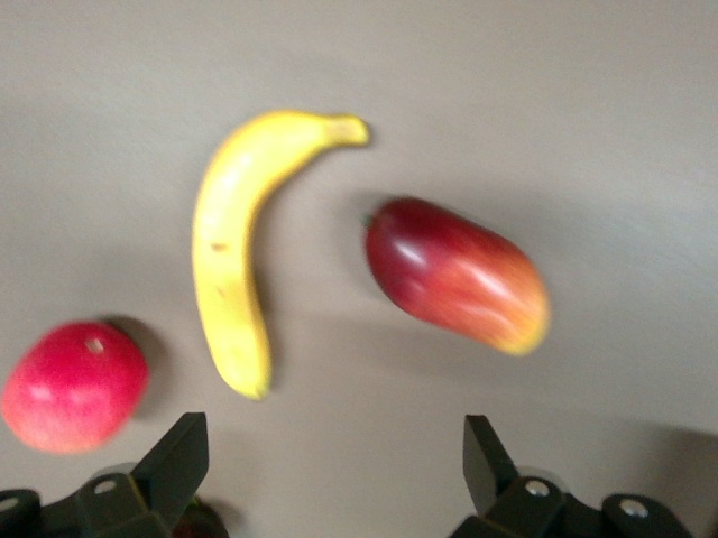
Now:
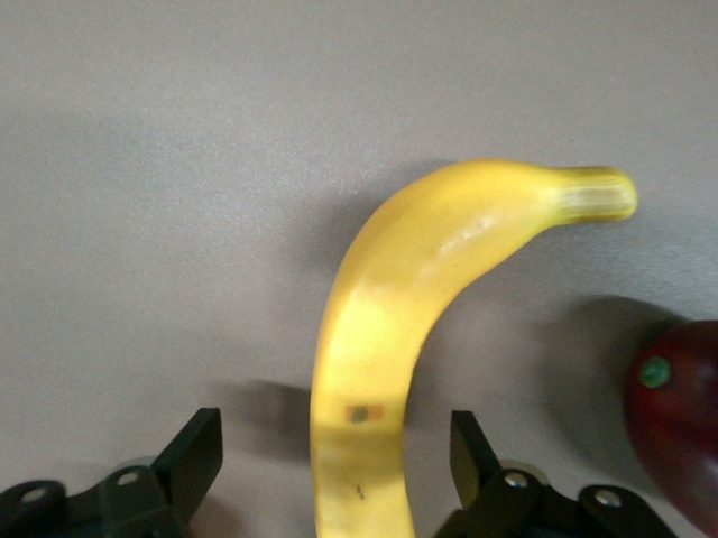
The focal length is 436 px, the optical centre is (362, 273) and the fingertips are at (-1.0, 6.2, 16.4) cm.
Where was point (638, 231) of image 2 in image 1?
[385, 152]
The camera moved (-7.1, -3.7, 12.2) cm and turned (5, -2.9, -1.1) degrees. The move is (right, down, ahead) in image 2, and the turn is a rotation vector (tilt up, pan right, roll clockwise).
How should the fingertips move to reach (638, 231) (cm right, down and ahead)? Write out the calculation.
Match in image 1: (385, 152)
Lens distortion: small
With the camera's turn undone = (385, 152) rotated by (-5, 2.9, 1.1) degrees = (408, 192)
Disparity in x = 408 − 638 = -230 px
Pixels from centre = 408 − 362 = 46 px
Depth = (focal length × move right − pixels from centre × move ahead) ÷ disparity = (436 × (-7.1) − 46 × 12.2) ÷ (-230) = (-3095.6 − 561.2) ÷ (-230) = -3656.8 ÷ (-230) = 15.9 cm
Right of the camera ≈ 10.2 cm
Down from the camera ≈ -1.6 cm
From the fingertips = (right, down, depth) − fingertips = (10.2, -1.6, 15.9) − (-1.0, 6.2, 16.4) = (11.2, -7.8, -0.5) cm
If I closed now, would that point be between the fingertips? no
